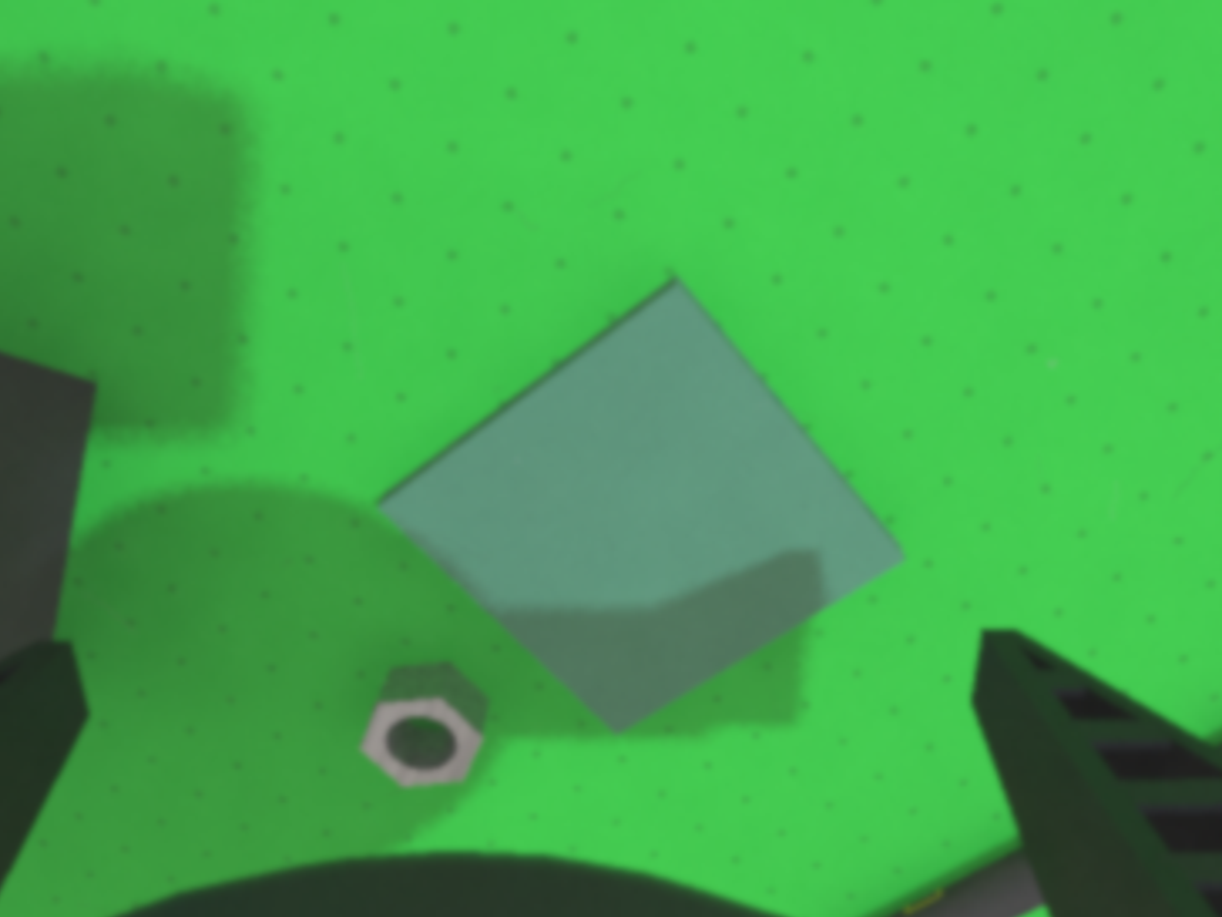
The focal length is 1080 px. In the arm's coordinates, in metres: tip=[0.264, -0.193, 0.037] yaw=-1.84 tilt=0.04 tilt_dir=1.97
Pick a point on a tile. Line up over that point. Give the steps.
Tile: at (642, 512)
Going straight down, the gripper lands at: (556, 497)
Gap right in the image ≈ 0.012 m
Gap up in the image ≈ -0.002 m
Image right, in the arm's axes = (cos(yaw), sin(yaw)) = (cos(-1.84), sin(-1.84)) = (-0.266, -0.964)
Image up, in the arm's axes = (-sin(yaw), cos(yaw)) = (0.964, -0.266)
Move = gap right × image right + gap up × image up = 0.012 × (-0.266, -0.964) + (-0.002) × (0.964, -0.266) = (-0.005, -0.011) m
New position = tip + move = (0.264, -0.193) + (-0.005, -0.011) = (0.259, -0.204) m
Length of the move = √((-0.005)² + (-0.011)²) = 0.012 m
Lined up already (within 0.02 m)? 0.012 < 0.02, so yes
